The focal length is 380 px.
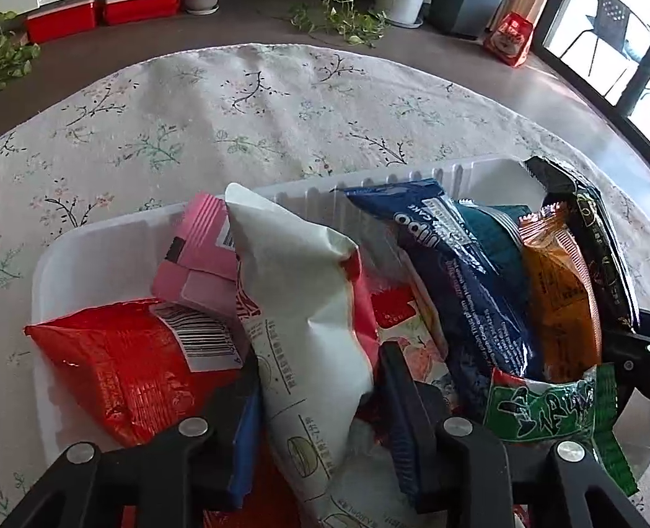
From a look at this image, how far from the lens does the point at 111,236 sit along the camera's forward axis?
0.14 m

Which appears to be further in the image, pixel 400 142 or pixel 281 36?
pixel 281 36

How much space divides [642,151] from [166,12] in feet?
8.50

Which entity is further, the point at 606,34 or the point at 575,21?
the point at 575,21

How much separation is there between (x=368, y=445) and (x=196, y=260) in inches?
3.26

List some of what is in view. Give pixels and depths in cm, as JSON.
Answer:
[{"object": "white snack bag", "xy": [303, 306], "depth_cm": 10.3}, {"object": "red packet", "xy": [129, 362], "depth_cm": 10.0}]

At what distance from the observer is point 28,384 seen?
0.12 m

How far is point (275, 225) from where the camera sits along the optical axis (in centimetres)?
10.7

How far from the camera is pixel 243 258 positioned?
0.11 metres

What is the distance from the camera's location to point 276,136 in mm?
233

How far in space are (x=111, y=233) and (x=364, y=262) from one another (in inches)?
4.06

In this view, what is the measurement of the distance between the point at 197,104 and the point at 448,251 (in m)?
0.20

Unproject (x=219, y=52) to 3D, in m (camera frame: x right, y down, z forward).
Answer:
(-0.089, -0.179, 0.279)

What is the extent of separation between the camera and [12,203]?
0.553 ft

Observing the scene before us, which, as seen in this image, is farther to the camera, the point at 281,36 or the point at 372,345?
the point at 281,36

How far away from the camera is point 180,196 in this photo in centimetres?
19.2

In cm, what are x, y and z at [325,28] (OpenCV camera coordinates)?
(0.2, -103.1, 144.8)

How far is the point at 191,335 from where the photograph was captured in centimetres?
11.9
